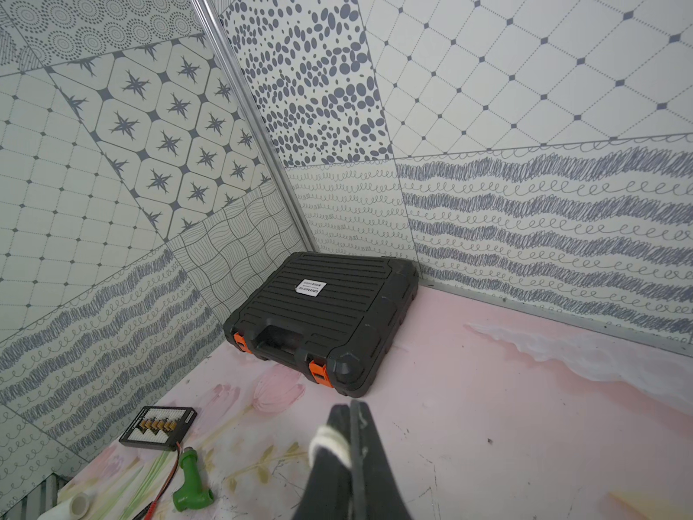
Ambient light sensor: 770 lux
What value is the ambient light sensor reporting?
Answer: 770 lux
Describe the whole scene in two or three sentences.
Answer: A black case with orange latches sits in the corner of a pink, flower-printed surface, with walls covered in grey and white patterns behind it. To the left are a small black board with yellowish connectors, some wires and a green plastic object. Dark gripper fingers reach in from the bottom edge.
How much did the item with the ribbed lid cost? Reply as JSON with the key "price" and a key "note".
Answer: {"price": null, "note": "The photo can't show what it cost, so I can't tell."}
what is distance between the small black board at column 158, row 427 and the spot at pixel column 116, row 139
Use m.
Answer: 0.534
How far away does the spot at pixel column 145, row 69 sit from the point where this was shot, in m?
Answer: 0.590
does the spot at pixel column 124, row 87 exceed 0.4 m in distance from the camera
Answer: yes
From the camera, how far is the small black board at column 158, row 427, in m?
Answer: 0.565
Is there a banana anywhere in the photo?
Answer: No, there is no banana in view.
